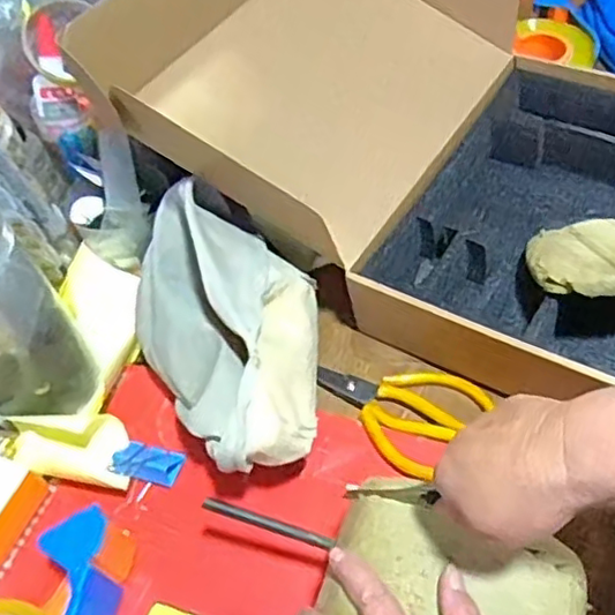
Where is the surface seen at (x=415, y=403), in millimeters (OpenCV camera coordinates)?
(93, 81, 591)

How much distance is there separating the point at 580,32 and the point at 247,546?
2.211 feet

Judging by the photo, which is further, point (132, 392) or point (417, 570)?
point (132, 392)

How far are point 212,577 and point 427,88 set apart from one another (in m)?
0.527

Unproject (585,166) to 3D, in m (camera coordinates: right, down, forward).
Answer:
(0.282, -0.143, 0.672)

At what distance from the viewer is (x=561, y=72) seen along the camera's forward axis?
2.300 feet

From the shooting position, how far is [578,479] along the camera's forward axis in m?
0.301

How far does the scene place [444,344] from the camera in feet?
1.886

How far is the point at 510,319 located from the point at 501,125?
8.41 inches

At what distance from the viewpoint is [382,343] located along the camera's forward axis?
64.5 cm

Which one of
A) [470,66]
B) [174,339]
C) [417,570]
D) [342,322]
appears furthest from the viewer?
[470,66]

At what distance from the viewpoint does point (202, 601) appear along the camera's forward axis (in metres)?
0.535

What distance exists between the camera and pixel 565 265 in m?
0.548

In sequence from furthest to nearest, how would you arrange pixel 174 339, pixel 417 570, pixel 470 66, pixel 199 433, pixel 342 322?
pixel 470 66 > pixel 342 322 > pixel 174 339 > pixel 199 433 > pixel 417 570

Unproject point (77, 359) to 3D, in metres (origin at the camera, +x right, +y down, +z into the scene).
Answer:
(-0.192, 0.043, 0.638)

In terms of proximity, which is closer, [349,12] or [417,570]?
[417,570]

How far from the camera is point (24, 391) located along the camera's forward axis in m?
0.611

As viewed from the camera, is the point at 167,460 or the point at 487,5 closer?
the point at 167,460

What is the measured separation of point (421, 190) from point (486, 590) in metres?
0.367

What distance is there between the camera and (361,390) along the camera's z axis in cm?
60.9

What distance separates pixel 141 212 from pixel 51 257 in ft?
0.295

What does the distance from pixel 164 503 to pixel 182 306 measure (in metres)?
0.156

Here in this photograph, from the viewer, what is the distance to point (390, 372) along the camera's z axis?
2.065ft
